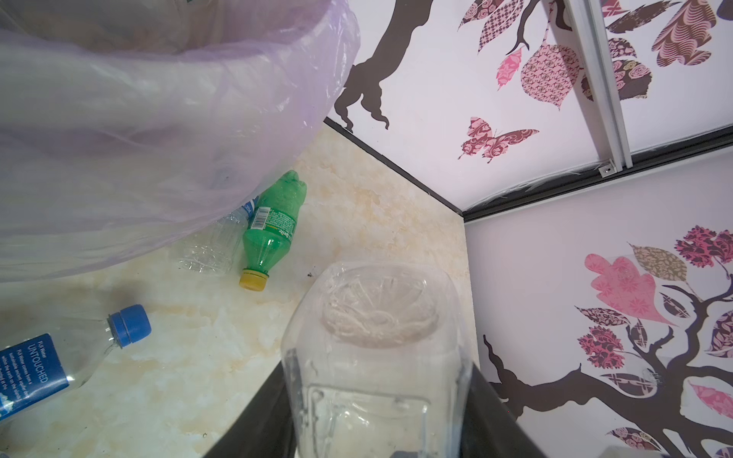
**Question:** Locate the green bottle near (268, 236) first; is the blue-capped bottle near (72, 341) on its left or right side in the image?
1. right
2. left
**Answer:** 2.

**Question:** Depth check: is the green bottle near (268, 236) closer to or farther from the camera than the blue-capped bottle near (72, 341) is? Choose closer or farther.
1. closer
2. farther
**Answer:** 2.

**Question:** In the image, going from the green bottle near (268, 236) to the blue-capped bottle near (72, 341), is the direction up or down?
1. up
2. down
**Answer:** 2.

